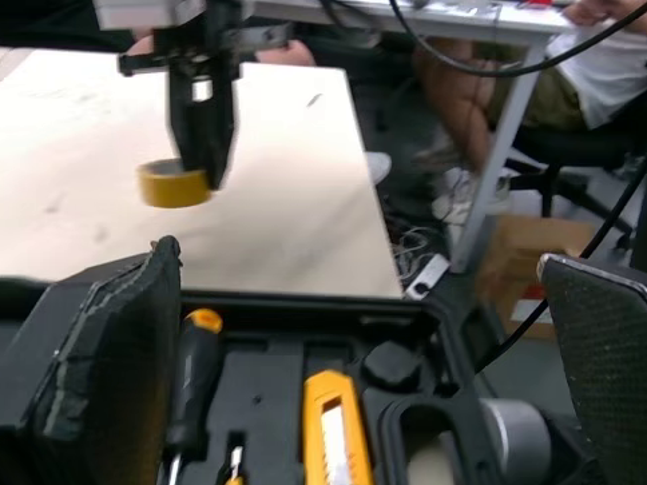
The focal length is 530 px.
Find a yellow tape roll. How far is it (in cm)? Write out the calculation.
Pixel: (169, 186)
Endpoints: (141, 188), (204, 178)
Size in pixels = sqrt((204 - 141)**2 + (188 - 178)**2) = 64 px
Real size ~ 3.9 cm
Distance = focal length * real size / size in pixels = 530 * 3.9 / 64 = 32.3 cm
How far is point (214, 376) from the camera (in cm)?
24.2
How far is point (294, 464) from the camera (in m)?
0.213
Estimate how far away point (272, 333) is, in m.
0.277
